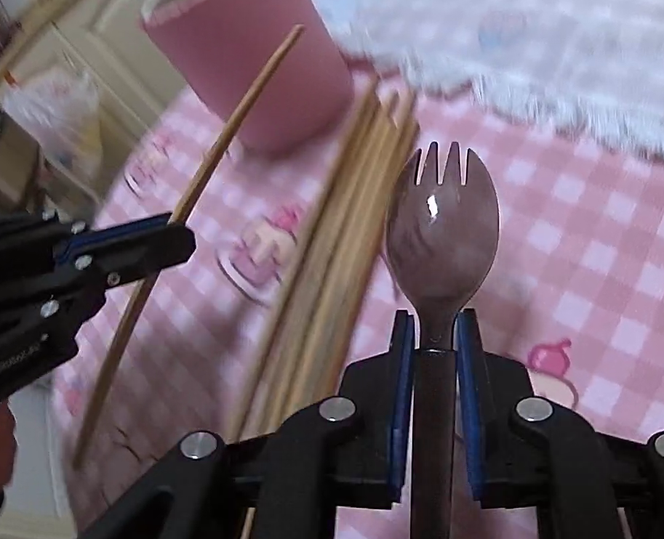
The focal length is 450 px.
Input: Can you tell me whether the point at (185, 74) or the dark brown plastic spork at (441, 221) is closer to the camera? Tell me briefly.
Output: Closer: the dark brown plastic spork at (441, 221)
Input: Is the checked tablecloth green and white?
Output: No, it's pink and white.
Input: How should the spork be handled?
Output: Grip it gently by the handle and keep the tines from hitting anything.
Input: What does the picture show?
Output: A black gripper holds a dark translucent spork over a pink checked tablecloth, while another gripper holds a wooden stick near more sticks and a pink container.
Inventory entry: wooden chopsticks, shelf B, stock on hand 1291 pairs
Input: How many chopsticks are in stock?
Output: The entry lists 1291 pairs in stock.
